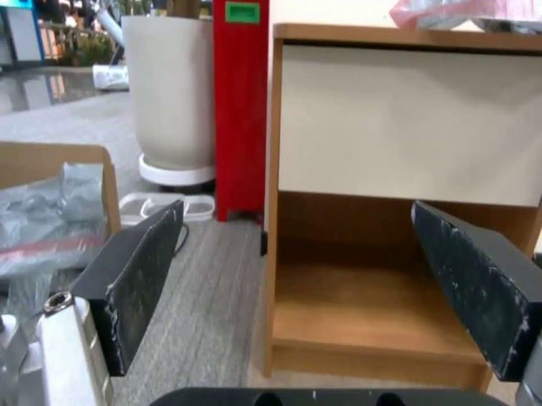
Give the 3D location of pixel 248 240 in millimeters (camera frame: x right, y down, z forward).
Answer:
(-75, 86, 870)

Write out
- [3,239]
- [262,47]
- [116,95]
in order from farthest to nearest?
[116,95]
[262,47]
[3,239]

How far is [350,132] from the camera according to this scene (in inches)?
14.30

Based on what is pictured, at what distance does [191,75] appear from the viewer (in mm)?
923

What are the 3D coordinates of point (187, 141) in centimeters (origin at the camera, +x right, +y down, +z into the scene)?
(-30.6, -16.9, 98.8)

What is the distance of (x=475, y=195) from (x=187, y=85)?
0.84 metres

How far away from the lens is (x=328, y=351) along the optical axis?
0.47 metres

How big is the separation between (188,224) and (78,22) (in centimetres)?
561.3

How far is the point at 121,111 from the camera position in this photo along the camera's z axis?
2.59 m

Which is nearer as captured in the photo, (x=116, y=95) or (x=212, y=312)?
(x=212, y=312)

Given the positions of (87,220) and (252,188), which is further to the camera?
(252,188)

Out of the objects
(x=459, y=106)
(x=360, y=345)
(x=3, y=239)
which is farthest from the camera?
(x=3, y=239)

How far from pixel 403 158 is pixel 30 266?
2.429ft

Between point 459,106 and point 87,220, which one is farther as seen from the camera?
point 87,220

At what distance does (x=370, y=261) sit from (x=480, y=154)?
35.2 cm

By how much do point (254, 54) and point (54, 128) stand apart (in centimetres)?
185.8

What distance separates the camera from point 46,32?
4851mm

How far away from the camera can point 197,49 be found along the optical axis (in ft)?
2.98

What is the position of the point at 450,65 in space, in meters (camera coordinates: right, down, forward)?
(0.214, -0.126, 0.330)

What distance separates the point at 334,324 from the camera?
19.91 inches

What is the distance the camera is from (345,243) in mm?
733

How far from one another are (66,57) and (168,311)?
5.93 metres

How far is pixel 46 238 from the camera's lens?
638 millimetres
